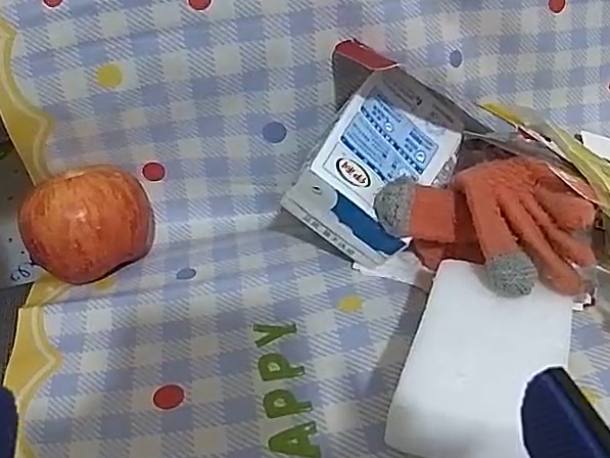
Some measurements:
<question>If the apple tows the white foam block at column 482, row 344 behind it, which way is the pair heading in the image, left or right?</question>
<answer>left</answer>
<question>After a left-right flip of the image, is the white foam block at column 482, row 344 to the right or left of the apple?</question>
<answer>left</answer>
